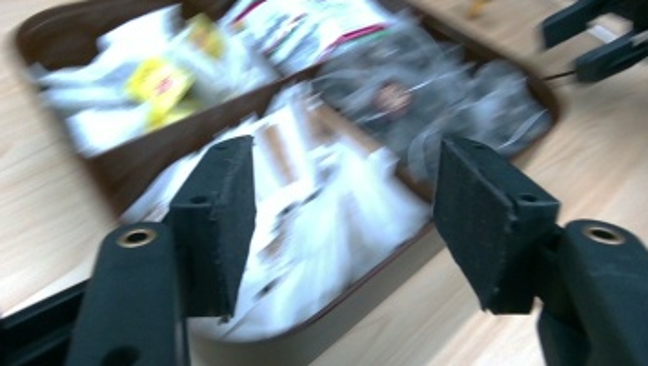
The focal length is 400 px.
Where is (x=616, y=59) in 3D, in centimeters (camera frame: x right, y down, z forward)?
(19.5, -8.3, 26.2)

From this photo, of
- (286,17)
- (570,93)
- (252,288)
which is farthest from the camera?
(570,93)

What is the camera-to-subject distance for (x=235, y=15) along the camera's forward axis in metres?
0.31

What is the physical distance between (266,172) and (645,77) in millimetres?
405

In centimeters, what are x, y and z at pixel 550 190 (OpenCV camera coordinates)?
(15.8, 0.5, 27.5)

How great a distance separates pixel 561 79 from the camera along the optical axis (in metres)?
0.37

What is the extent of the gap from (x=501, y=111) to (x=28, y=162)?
0.29 m

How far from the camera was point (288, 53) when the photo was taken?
279mm

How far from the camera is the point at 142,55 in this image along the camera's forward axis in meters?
0.24

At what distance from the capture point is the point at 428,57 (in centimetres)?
26.7

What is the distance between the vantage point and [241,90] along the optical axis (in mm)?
239

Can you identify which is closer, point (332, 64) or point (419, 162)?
point (419, 162)

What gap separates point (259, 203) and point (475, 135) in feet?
0.41

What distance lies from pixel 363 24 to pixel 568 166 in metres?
0.19

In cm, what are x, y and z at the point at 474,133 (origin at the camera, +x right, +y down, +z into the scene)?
(8.5, -2.8, 22.3)

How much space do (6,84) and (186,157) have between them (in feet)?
0.61

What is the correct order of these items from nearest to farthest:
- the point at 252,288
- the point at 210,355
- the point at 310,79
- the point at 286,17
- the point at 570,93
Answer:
the point at 210,355 → the point at 252,288 → the point at 310,79 → the point at 286,17 → the point at 570,93

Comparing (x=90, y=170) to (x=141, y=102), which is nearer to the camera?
(x=90, y=170)

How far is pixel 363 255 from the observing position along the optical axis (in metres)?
0.17

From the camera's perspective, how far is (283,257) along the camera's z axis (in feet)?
0.57

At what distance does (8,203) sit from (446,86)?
267 mm

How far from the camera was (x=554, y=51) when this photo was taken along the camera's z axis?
1.321 ft

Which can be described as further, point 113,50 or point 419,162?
point 113,50
